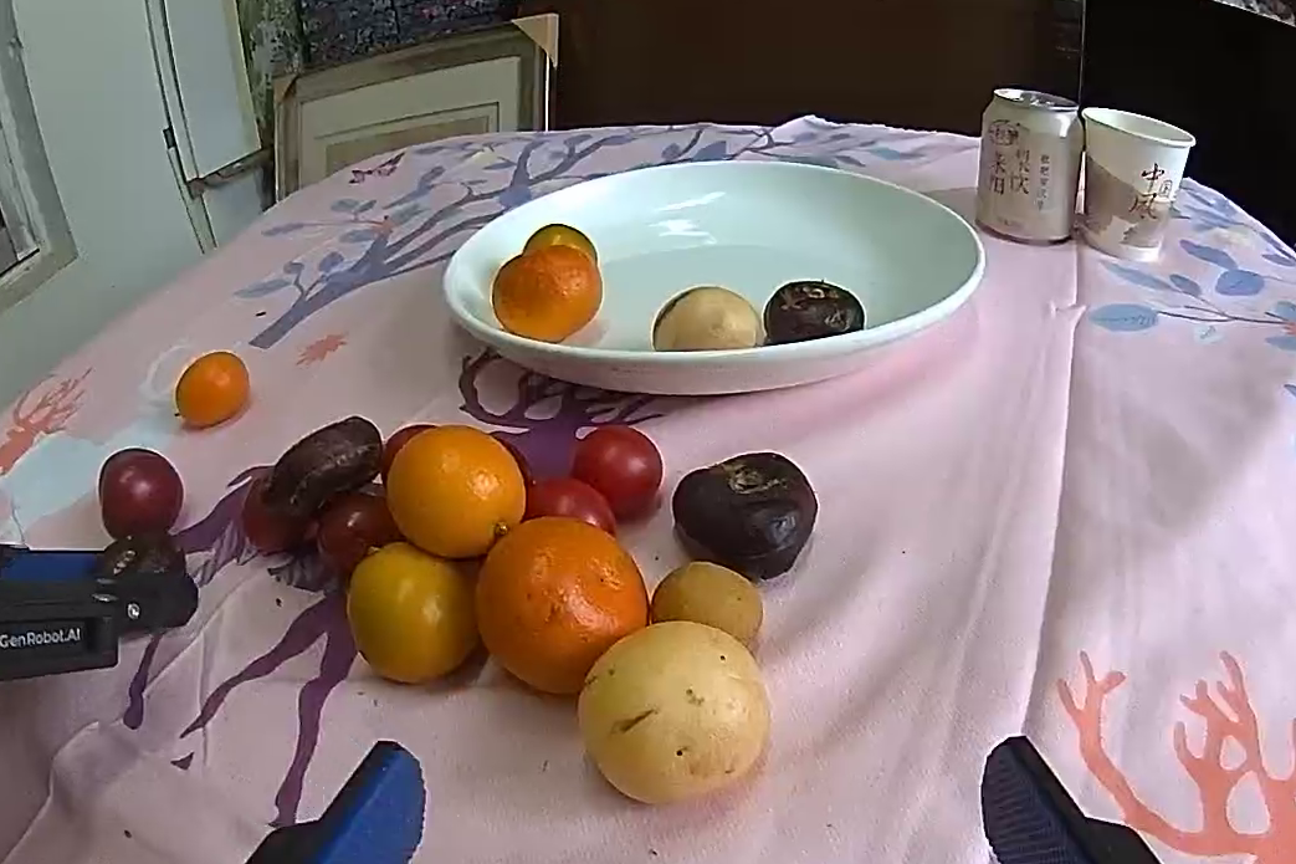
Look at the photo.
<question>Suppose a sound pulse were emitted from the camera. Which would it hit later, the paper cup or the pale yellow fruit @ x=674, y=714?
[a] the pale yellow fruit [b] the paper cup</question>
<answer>[b] the paper cup</answer>
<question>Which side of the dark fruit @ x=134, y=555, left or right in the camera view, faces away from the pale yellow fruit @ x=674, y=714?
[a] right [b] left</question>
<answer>[b] left</answer>
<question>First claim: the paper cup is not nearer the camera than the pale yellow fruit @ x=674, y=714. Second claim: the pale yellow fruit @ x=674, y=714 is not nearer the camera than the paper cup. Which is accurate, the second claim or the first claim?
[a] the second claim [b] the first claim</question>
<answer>[b] the first claim</answer>
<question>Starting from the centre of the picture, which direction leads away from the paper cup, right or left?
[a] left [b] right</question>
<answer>[a] left</answer>
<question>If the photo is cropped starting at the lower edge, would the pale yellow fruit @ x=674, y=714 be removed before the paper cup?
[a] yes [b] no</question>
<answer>[a] yes</answer>
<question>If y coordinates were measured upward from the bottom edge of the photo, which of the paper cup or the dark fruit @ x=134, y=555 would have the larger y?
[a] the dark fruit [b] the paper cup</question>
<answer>[b] the paper cup</answer>
